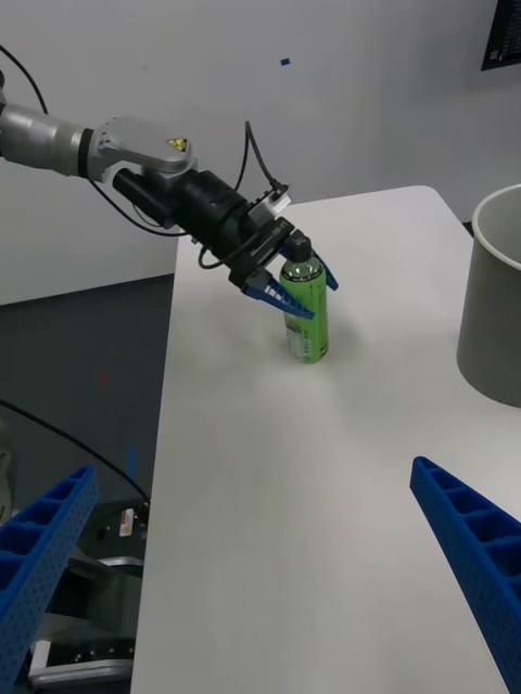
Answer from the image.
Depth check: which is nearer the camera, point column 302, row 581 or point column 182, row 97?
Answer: point column 302, row 581
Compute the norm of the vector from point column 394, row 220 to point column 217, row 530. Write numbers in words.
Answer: sixty-six centimetres
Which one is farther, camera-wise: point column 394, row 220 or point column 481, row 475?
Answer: point column 394, row 220
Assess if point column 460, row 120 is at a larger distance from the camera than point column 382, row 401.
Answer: yes
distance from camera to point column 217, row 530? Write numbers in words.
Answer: forty-six centimetres
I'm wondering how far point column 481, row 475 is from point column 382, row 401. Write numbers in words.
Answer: fourteen centimetres
